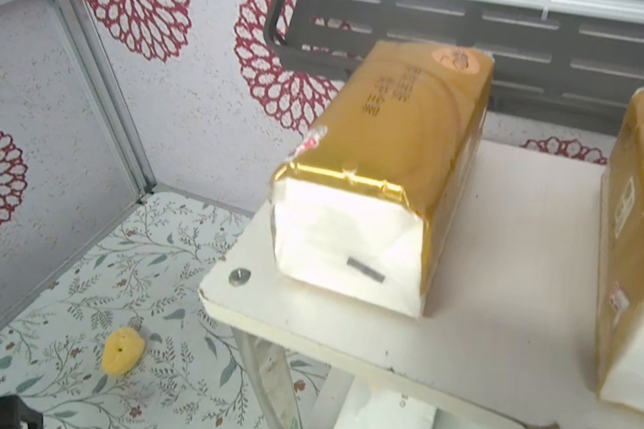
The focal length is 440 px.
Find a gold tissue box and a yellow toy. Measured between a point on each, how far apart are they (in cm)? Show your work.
Gold tissue box: pixel (369, 183), depth ≈ 19.2 cm
Yellow toy: pixel (123, 352), depth ≈ 59.1 cm
Offset across the image ≈ 38.2 cm
Depth offset = 59.1 - 19.2 = 39.9 cm
Total distance = sqrt(offset across the image^2 + depth offset^2) = sqrt(38.2^2 + 39.9^2) = 55.2 cm
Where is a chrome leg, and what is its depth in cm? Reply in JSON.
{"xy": [263, 357], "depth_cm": 29.3}
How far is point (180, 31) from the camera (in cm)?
65.3
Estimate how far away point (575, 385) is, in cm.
20.7
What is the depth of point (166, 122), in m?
0.788
